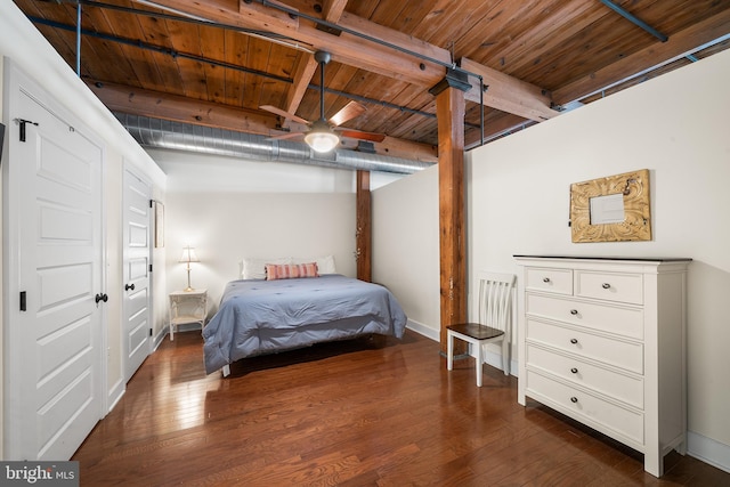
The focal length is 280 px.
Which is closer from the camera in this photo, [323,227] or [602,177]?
[602,177]

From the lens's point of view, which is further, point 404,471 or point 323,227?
point 323,227

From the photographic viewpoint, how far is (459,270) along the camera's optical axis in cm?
301

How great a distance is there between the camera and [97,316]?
78.6 inches

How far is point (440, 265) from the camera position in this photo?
10.2ft

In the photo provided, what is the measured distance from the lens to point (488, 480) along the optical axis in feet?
4.95

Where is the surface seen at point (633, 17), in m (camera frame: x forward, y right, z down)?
(2.30, 2.19, -1.84)

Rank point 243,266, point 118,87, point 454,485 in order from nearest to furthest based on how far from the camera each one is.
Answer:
point 454,485 → point 118,87 → point 243,266

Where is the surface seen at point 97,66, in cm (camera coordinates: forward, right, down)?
(292, -276, -182)

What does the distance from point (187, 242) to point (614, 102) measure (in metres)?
5.15

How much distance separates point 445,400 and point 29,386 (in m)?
2.49

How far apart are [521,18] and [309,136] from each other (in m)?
2.06

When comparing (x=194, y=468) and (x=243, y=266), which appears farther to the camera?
(x=243, y=266)

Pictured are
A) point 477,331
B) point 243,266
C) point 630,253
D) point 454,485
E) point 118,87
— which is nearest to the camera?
point 454,485

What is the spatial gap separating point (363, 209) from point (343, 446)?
3.95m

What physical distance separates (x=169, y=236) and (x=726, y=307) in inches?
221

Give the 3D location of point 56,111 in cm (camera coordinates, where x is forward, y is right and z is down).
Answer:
(156, -170, -73)

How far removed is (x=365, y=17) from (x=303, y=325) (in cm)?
293

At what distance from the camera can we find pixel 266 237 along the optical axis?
4824 mm

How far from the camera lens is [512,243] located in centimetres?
269

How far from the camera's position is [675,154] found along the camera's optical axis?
1.71 m

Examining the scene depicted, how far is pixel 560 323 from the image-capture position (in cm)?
194

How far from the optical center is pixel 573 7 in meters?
2.21
